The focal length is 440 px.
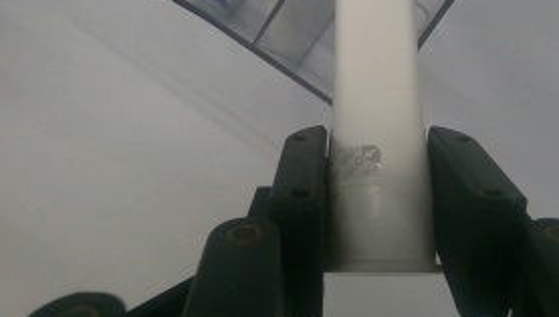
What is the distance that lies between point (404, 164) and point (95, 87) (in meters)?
0.20

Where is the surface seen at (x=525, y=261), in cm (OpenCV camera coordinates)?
(3.8, 1.6, 6.4)

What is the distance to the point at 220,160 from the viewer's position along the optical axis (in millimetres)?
232

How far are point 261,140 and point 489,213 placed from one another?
0.17 metres

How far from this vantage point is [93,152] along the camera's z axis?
24.5 cm

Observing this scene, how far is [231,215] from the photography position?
0.770 feet

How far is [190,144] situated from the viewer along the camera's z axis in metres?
0.23

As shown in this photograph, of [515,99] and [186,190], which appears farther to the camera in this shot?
[186,190]

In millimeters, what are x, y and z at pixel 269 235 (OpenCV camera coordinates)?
(-1, 12, 68)

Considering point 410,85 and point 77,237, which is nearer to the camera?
point 410,85

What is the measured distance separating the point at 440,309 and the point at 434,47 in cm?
13.2

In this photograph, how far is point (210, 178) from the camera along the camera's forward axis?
0.23 meters

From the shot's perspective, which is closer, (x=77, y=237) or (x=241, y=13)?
(x=241, y=13)

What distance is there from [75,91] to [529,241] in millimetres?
234

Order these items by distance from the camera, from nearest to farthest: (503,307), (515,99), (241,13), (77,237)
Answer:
(503,307) < (515,99) < (241,13) < (77,237)

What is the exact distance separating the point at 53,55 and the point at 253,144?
116 millimetres

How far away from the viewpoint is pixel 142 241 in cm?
24.6

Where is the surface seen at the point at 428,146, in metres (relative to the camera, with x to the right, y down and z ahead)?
(0.031, -0.002, 0.087)

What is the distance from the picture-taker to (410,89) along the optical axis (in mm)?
84

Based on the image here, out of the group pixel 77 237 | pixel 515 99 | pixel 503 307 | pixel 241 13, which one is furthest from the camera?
pixel 77 237

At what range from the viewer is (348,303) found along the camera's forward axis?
0.23 meters

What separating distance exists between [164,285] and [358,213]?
18.9cm

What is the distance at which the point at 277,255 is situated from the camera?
0.06 m
